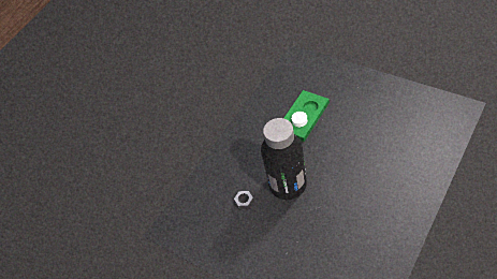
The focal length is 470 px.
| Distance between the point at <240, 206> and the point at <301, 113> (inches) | 5.7 inches |
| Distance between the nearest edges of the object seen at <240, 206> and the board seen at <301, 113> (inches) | 3.8 inches |
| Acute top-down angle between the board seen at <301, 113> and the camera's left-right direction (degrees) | 58 deg |
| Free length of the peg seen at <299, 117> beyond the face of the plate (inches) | 0.3 inches |
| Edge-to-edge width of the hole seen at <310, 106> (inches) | 0.8 inches |
